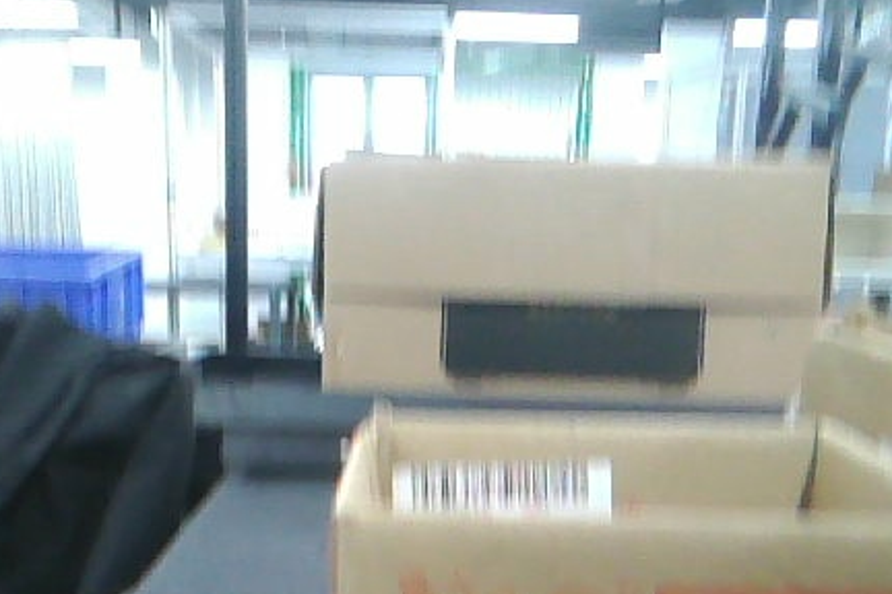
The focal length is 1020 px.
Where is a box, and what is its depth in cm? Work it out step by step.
Pixel: (500, 279)
Edges: (322, 277), (824, 282)
Size in the image = √((824 − 322)² + (282 − 277)²) = 502 px
Actual size ≈ 48.2 cm
Distance = focal length × actual size / size in the image = 1020 × 48.2 / 502 = 97.9 cm
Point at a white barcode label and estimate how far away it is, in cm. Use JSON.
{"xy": [564, 487], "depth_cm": 35.1}
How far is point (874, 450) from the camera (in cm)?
33.7
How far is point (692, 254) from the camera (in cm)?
97.3
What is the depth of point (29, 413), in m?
1.043
